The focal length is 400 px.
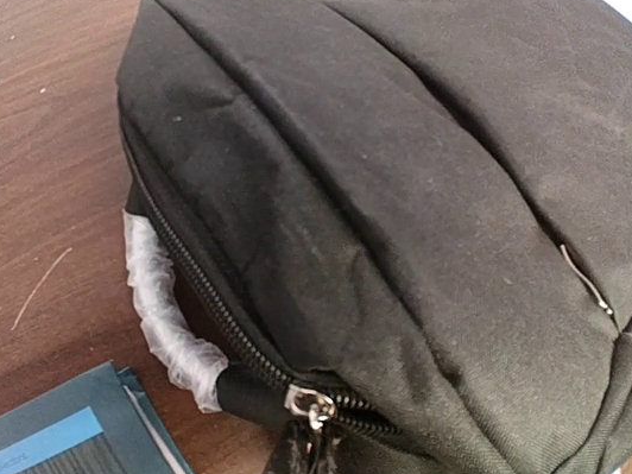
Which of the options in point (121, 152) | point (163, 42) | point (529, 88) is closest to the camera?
point (163, 42)

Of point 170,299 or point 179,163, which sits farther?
point 170,299

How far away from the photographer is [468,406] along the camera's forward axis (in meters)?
0.104

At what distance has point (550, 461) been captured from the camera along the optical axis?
0.106 metres

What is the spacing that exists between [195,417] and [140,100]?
0.463ft

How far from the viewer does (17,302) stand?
167mm

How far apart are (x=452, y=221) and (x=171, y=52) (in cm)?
13.2

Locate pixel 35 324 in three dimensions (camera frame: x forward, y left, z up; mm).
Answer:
(165, 142, -45)

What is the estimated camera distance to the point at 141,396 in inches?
6.50

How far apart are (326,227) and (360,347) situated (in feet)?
0.124

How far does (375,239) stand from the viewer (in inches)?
4.83

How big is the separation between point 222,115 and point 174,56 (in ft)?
0.137

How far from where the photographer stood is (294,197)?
127 mm

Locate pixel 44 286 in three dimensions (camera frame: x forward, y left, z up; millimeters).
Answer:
(174, 141, -26)

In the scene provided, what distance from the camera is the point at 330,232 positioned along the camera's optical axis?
122mm

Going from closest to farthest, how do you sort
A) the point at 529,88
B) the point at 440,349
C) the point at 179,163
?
the point at 440,349 → the point at 179,163 → the point at 529,88

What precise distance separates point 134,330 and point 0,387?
0.271 feet

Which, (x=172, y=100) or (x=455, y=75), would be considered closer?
(x=172, y=100)

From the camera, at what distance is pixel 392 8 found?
198mm

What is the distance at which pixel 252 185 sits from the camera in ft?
0.425

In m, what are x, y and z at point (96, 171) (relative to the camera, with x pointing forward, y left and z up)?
(0.203, 0.125, 0.037)

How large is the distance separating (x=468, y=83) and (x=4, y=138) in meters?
0.275

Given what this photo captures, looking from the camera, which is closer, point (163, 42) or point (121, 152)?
point (163, 42)
